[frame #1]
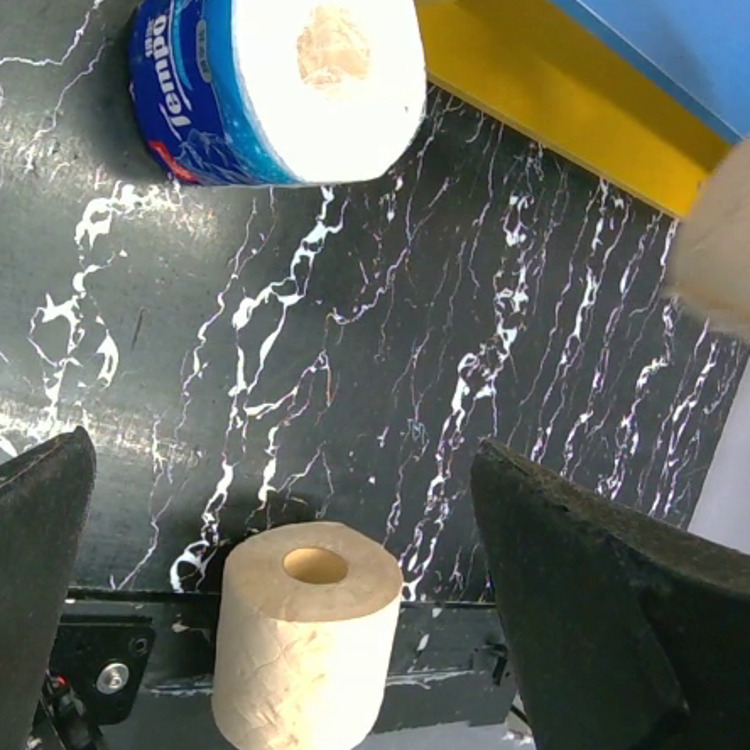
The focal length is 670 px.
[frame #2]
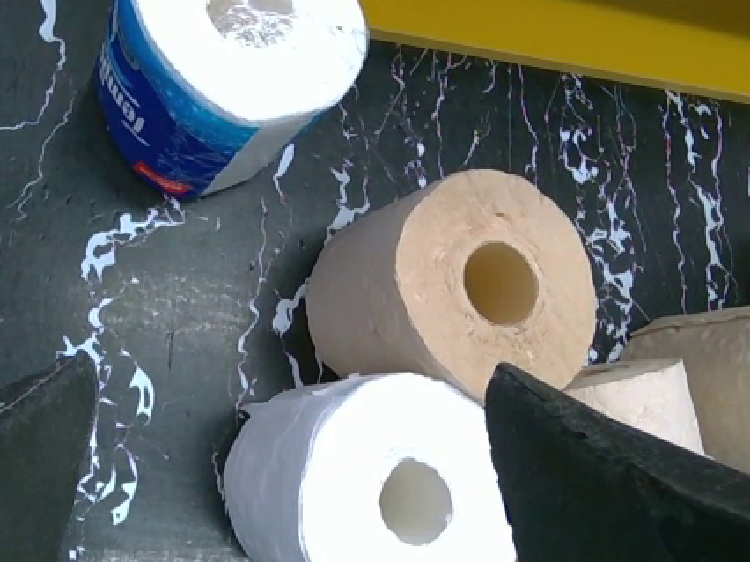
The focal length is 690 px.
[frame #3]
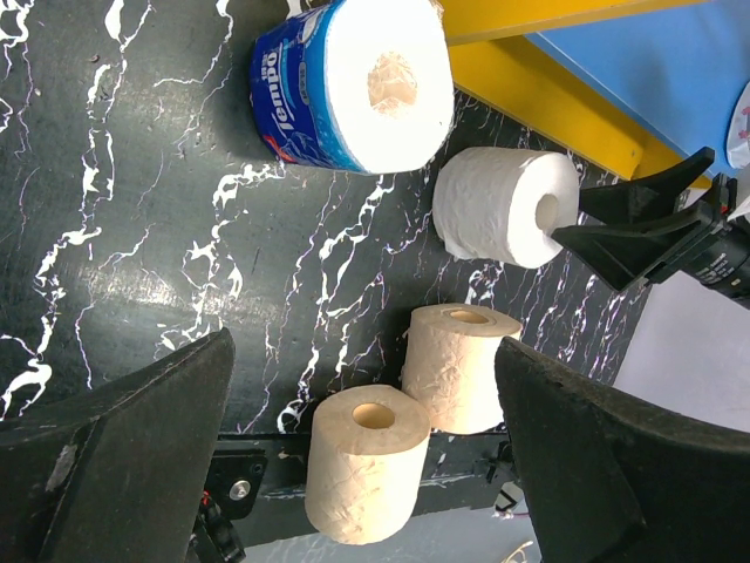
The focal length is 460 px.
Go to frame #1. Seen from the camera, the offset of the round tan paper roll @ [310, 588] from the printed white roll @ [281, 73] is 1.6 cm to the right, 24.9 cm down and 12.6 cm forward.
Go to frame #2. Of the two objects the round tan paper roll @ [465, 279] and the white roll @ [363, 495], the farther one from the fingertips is the round tan paper roll.
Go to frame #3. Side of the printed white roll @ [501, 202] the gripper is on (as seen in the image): left
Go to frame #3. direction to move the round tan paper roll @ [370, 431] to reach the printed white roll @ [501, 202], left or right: right
